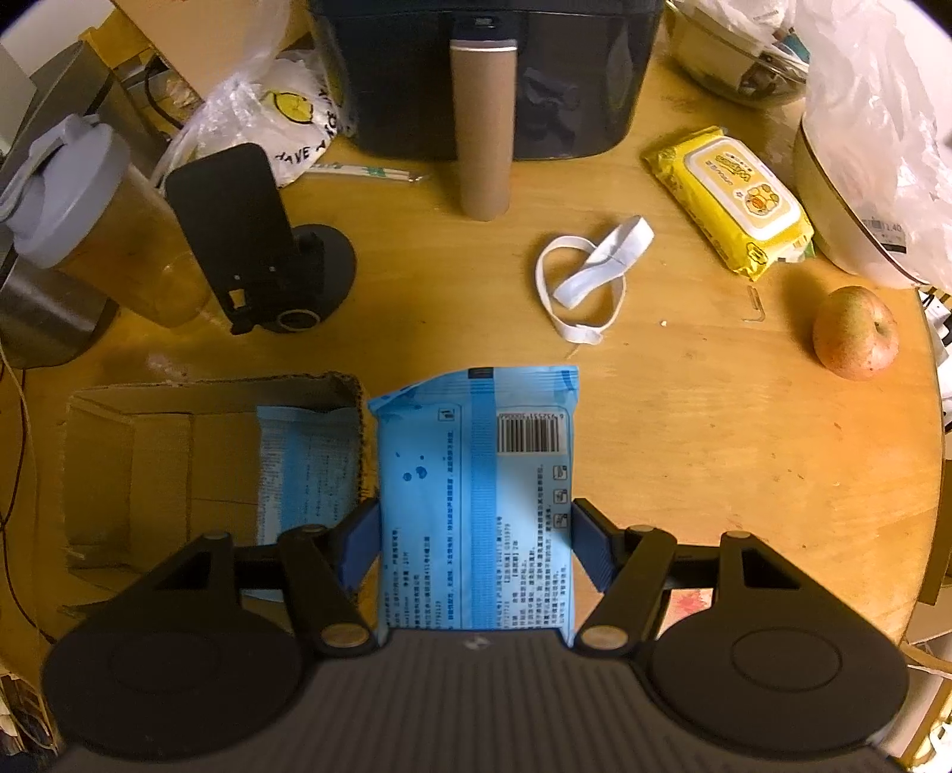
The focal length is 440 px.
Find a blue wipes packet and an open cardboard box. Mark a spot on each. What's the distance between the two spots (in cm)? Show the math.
Blue wipes packet: pixel (477, 477), depth ≈ 13.6 cm
Open cardboard box: pixel (149, 464), depth ≈ 27.4 cm
Gap in the image plane ≈ 25.2 cm
Depth gap = 27.4 - 13.6 = 13.8 cm
Straight-line distance = sqrt(gap in the image plane^2 + depth gap^2) = sqrt(25.2^2 + 13.8^2) = 28.7 cm
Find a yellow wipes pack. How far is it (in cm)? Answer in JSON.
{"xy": [727, 200], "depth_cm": 27.1}
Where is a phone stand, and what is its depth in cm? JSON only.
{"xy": [257, 239], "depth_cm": 21.5}
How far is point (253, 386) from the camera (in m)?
0.22
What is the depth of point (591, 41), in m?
0.20
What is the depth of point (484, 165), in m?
0.23
